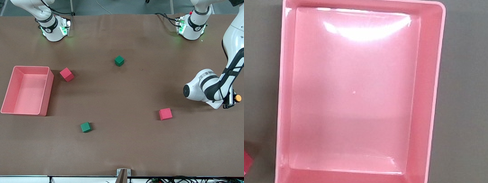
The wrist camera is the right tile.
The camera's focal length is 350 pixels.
The scene depth at the surface at (276, 45) is 23.7 in.
The estimated depth of the surface at (314, 80) from the camera is 24.3 in.
distance from the surface at (440, 41) to the pink bin at pixel (357, 99) is roughly 7.2 in
From the viewpoint of this photo, the pink bin at pixel (357, 99) is 24.8 in away.
In this image, the depth of the surface at (440, 41) is roughly 21.0 in.
From the surface at (276, 45) to the surface at (253, 146) it is 7.5 in.
A straight line from the surface at (314, 80) to the surface at (334, 169) would be 6.7 in long.
A straight line from the surface at (250, 43) to the surface at (423, 41) would be 11.8 in long.
